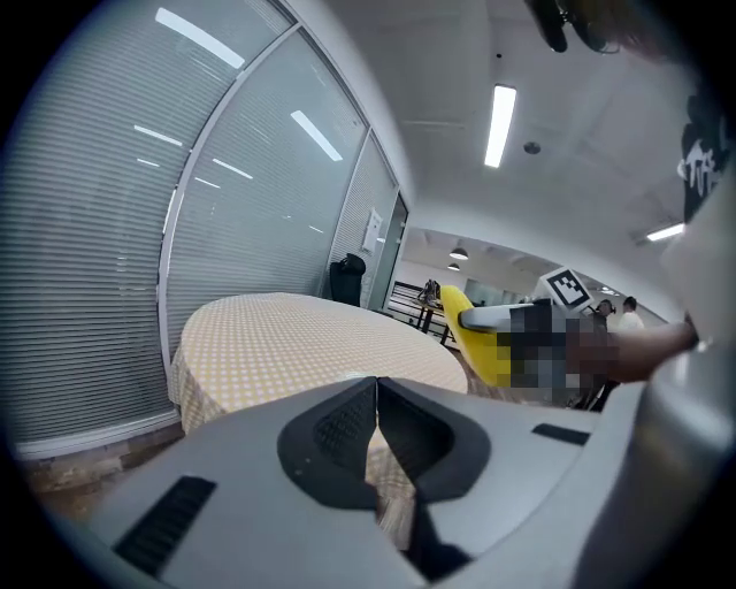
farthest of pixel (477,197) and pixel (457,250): pixel (457,250)
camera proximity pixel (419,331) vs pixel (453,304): pixel (453,304)
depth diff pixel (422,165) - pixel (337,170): 63.6 inches
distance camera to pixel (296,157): 32.6 inches
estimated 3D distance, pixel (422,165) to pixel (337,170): 99.8 inches
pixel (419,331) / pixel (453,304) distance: 28.4 inches
